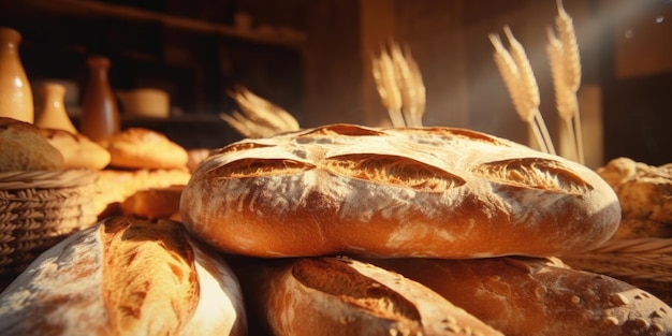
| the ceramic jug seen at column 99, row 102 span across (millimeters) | 87 |
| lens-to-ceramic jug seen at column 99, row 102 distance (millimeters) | 1129 |
